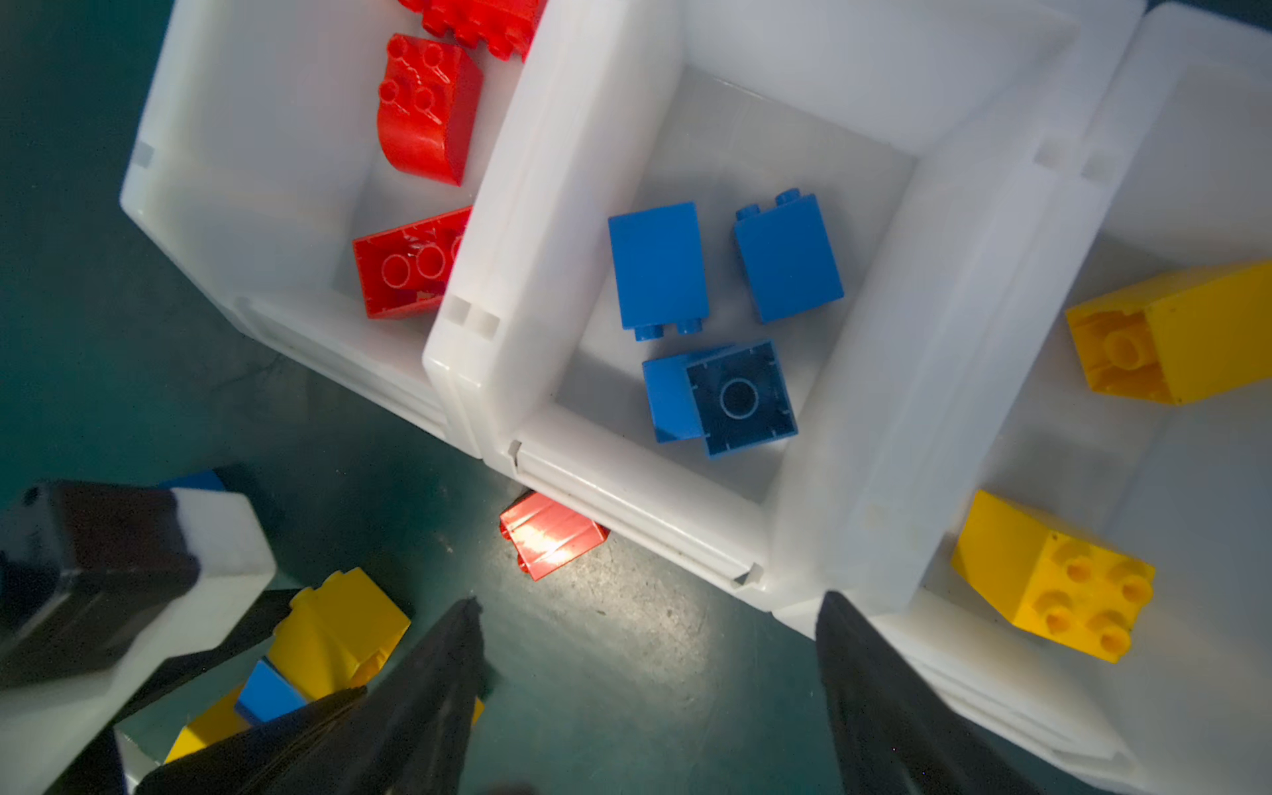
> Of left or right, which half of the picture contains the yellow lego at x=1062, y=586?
Right.
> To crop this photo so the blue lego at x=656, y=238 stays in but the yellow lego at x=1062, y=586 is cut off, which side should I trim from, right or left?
Right.
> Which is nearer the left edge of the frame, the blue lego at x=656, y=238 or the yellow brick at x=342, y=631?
The yellow brick.
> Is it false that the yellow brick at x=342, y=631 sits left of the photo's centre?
No.
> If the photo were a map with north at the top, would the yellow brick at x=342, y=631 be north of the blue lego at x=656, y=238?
No.
